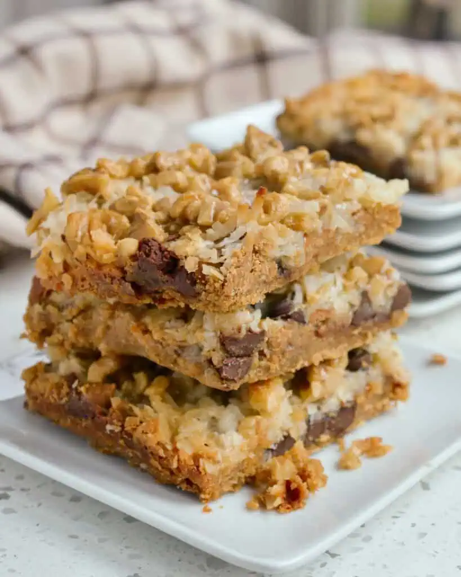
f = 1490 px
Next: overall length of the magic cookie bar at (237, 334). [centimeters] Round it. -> 8 cm
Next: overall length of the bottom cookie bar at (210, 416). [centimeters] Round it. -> 8 cm
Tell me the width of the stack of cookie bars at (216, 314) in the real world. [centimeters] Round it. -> 8 cm
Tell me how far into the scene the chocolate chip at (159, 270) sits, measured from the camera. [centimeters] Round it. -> 29 cm
